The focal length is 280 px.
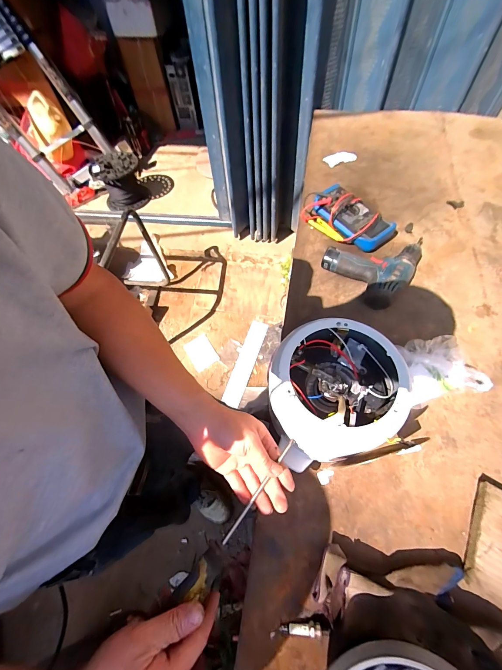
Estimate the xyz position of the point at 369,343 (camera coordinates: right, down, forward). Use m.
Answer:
(0.186, 0.013, 0.436)

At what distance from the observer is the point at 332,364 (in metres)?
0.443

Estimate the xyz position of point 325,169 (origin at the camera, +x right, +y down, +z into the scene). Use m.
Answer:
(0.218, -0.481, 0.827)

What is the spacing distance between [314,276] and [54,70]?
2.343 m

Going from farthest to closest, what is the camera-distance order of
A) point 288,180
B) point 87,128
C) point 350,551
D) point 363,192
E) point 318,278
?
point 87,128
point 288,180
point 363,192
point 318,278
point 350,551

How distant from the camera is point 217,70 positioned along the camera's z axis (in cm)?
112.8

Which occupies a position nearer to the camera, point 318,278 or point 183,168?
point 318,278

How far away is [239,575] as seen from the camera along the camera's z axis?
1.015 m

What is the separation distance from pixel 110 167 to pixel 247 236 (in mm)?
1024

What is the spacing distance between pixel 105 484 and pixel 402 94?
4.738 ft

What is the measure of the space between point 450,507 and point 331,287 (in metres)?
0.445

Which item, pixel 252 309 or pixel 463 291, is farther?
pixel 252 309

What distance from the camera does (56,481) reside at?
0.888 ft

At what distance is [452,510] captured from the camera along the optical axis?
412mm

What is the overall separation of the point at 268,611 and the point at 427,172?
1.029 metres

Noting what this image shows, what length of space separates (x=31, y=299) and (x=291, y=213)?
1542mm

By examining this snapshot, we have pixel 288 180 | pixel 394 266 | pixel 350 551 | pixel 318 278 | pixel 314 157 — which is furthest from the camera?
pixel 288 180

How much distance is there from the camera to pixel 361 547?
0.397 m

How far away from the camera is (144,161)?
2.375m

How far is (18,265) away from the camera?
0.681 feet

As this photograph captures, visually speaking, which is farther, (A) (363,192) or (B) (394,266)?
(A) (363,192)

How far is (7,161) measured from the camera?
22.9cm

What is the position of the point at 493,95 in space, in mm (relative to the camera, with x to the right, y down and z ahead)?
(852, -838, 995)
